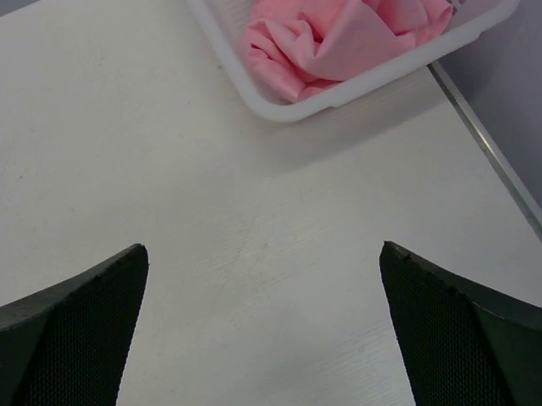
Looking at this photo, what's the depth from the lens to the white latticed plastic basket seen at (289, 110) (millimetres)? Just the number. 316
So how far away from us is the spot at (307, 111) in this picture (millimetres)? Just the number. 318
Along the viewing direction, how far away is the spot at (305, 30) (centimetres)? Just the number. 35.9
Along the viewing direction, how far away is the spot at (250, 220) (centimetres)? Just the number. 40.2
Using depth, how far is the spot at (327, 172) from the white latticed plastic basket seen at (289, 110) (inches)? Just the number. 4.4
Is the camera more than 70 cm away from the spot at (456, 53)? no
